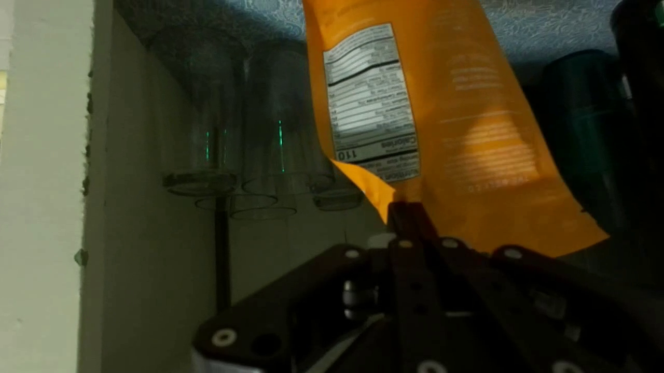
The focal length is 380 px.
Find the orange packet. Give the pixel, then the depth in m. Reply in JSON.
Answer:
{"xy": [456, 119], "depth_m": 0.179}

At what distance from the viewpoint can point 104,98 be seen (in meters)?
0.22

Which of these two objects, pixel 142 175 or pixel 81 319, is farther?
pixel 142 175

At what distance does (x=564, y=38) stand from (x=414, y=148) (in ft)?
1.17

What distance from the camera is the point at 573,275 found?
0.11 metres

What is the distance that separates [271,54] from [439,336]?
333 millimetres

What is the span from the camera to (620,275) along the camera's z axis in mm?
412

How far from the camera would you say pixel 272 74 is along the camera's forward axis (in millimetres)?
355

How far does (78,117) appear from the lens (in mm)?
205

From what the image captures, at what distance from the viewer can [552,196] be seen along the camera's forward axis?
0.17 m

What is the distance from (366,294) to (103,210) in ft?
0.54

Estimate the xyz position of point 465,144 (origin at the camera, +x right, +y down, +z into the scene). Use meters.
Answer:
(0.060, -0.020, 0.176)

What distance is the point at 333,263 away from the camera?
11.4 cm

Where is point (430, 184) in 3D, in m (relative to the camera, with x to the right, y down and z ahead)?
(0.044, -0.002, 0.175)

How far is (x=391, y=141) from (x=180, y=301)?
0.884ft

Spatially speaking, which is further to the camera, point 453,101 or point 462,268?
point 453,101

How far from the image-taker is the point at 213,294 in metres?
0.48

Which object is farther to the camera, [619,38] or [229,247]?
[229,247]
